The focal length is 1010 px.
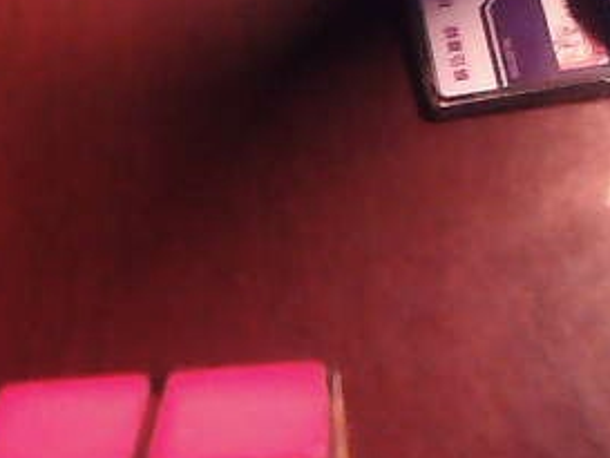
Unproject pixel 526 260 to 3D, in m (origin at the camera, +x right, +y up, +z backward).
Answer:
(0.053, -0.008, -0.253)

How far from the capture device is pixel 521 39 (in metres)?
0.29

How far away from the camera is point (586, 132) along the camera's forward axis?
27.3cm

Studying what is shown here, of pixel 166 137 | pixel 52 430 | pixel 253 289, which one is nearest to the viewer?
pixel 52 430

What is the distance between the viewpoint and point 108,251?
266mm

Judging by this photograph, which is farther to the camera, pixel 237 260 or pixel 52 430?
pixel 237 260

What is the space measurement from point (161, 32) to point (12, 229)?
0.08m

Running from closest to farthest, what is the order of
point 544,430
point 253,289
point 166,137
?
point 544,430, point 253,289, point 166,137

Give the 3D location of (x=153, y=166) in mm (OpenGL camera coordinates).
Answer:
(-42, 18, -281)

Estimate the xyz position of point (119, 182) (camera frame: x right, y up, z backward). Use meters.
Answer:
(-0.051, 0.013, -0.279)

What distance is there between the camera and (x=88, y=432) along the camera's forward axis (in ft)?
0.34

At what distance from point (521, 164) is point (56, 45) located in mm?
144

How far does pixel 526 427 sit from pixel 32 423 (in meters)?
0.15

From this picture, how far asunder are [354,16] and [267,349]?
4.39 inches

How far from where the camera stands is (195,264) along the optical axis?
26.1 cm

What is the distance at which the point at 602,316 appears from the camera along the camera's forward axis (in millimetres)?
243

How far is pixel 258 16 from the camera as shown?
30.9 centimetres

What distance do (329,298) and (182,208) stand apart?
4.9cm

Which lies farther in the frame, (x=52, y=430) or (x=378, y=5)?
(x=378, y=5)

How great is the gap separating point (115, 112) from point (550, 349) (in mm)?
138

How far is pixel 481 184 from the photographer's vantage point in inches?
10.51

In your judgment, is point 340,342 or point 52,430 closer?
point 52,430

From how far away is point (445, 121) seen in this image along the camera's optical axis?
0.28m
